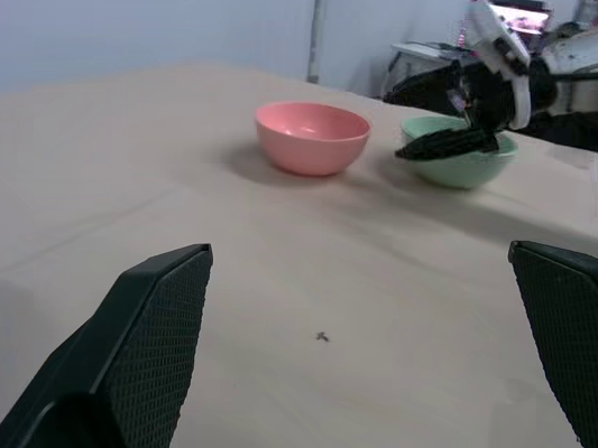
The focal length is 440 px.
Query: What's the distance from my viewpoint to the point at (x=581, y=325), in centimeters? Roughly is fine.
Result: about 7 cm
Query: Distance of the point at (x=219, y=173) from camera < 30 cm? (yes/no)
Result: no
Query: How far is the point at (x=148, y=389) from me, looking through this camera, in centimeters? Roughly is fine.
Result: about 7 cm
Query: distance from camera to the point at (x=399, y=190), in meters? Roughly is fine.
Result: about 0.45 m
